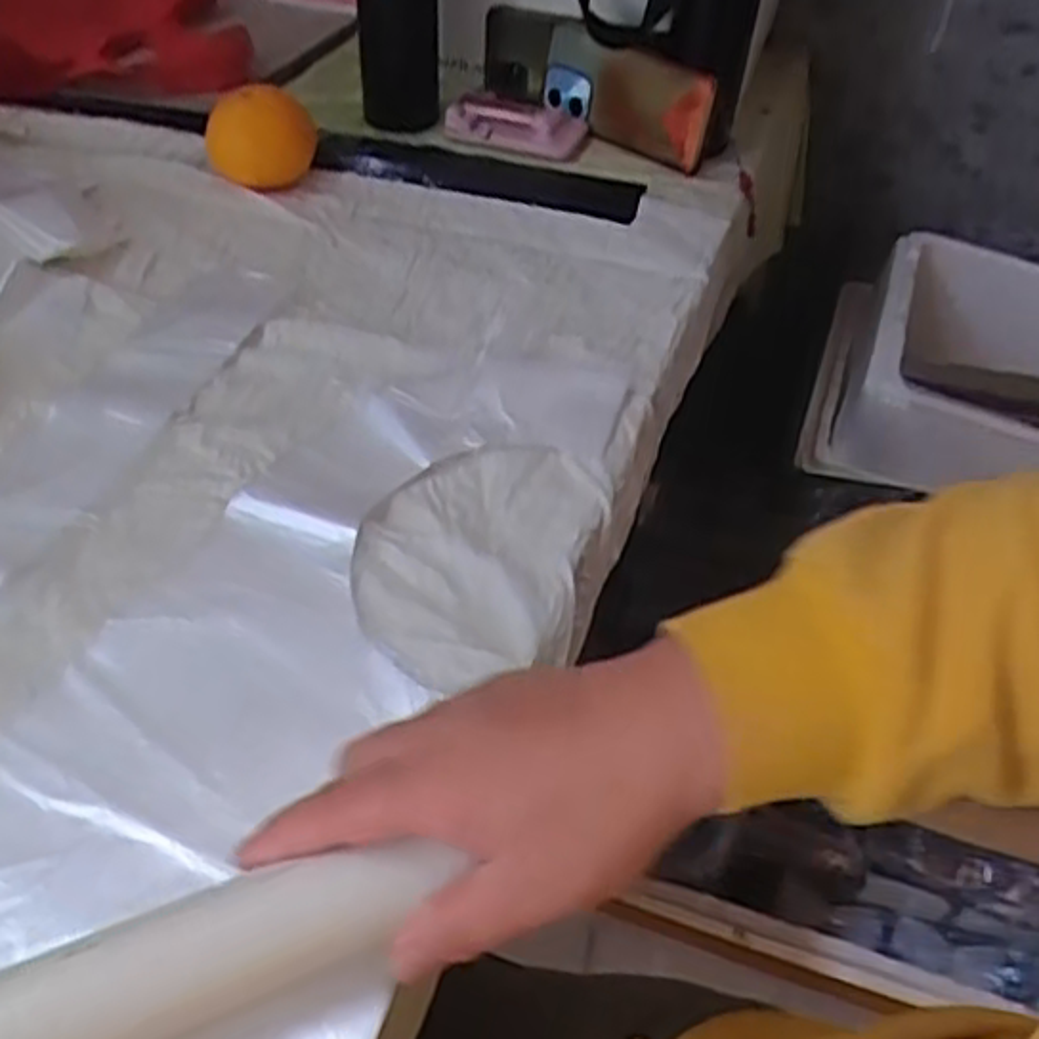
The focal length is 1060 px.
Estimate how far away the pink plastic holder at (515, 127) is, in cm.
83.1
